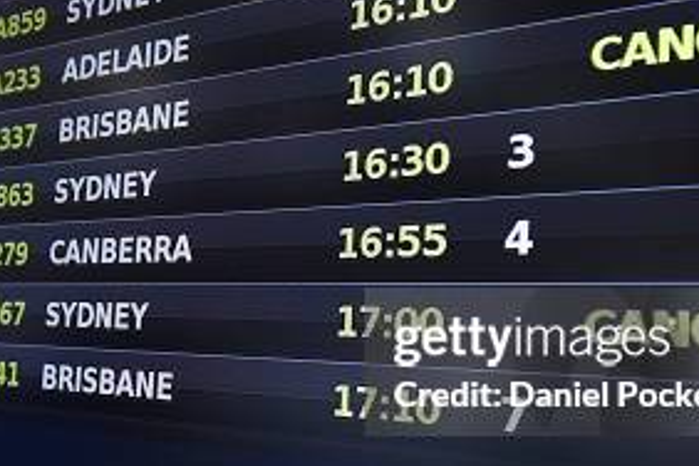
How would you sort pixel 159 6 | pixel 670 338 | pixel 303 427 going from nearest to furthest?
pixel 670 338 → pixel 303 427 → pixel 159 6

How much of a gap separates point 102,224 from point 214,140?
18cm

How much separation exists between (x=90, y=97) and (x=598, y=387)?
70 cm

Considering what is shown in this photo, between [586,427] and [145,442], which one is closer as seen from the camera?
[586,427]

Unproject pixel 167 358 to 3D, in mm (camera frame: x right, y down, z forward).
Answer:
(-192, 132, 1091)

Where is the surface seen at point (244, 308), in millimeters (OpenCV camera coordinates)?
(-106, 75, 1039)

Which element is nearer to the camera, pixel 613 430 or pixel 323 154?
pixel 613 430

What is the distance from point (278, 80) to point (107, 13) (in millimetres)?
302

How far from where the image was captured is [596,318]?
82cm

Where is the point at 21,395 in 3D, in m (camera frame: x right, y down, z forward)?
(-0.39, 0.19, 1.21)

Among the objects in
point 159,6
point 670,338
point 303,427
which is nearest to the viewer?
point 670,338

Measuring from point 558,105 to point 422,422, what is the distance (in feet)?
0.94

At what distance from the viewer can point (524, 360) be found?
0.85 m

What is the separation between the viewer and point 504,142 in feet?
2.95

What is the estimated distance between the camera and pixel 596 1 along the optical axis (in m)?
0.87

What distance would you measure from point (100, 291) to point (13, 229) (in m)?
0.19

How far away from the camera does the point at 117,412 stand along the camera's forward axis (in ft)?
3.68

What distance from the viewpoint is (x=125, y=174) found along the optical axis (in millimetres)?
1170

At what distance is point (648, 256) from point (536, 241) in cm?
9

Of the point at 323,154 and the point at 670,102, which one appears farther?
the point at 323,154

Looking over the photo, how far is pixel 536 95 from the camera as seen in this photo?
0.89 meters

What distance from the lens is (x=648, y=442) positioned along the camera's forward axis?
785 mm

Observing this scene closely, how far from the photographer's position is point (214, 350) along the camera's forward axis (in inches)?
41.5
